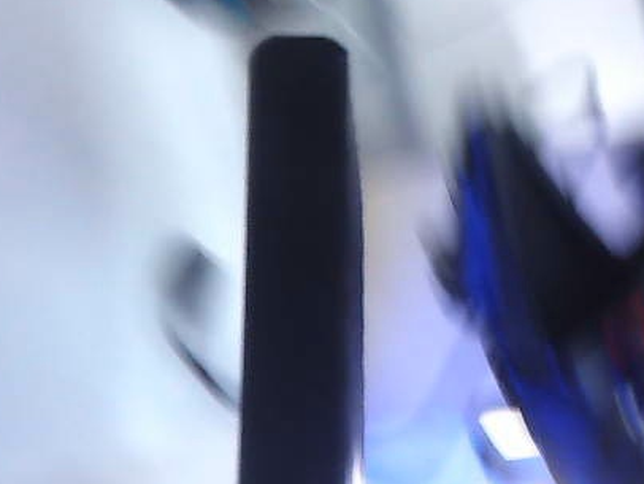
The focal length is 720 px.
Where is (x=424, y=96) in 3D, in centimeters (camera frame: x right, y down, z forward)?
(9.8, -14.0, 69.4)

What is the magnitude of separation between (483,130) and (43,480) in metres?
0.178

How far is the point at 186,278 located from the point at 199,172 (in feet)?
0.252

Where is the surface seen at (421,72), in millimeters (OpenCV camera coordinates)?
(95, -163, 696)

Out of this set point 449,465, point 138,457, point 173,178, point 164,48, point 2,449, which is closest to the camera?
point 2,449

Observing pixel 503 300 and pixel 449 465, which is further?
pixel 449 465

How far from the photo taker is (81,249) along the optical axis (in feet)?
0.818

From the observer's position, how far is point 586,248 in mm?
258

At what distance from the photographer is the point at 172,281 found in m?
0.314

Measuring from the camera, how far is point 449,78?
0.692 meters

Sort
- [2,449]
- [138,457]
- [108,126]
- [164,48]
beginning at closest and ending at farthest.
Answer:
[2,449] < [138,457] < [108,126] < [164,48]

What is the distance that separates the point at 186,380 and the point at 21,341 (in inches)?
4.20

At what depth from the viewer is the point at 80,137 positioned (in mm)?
270

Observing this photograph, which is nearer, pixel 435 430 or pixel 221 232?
pixel 221 232

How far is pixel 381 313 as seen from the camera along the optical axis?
1.931 ft

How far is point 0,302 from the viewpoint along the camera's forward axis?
0.201 meters

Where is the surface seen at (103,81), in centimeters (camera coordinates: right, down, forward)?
(-8.8, -6.4, 30.3)

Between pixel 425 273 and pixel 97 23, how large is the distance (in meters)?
0.343

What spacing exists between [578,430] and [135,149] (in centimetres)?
21.6

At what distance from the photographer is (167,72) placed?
0.380m

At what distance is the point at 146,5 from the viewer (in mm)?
376

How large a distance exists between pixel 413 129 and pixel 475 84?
7.1 centimetres

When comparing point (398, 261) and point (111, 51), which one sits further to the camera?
point (398, 261)
